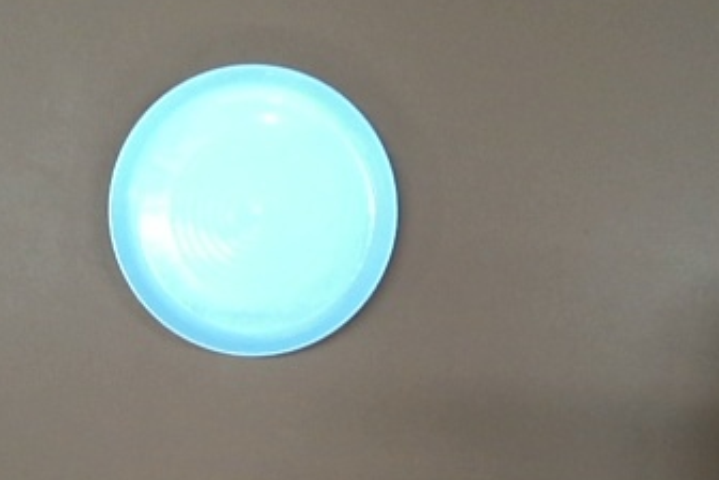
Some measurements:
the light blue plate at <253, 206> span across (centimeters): 18.4
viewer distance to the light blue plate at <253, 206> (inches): 21.3
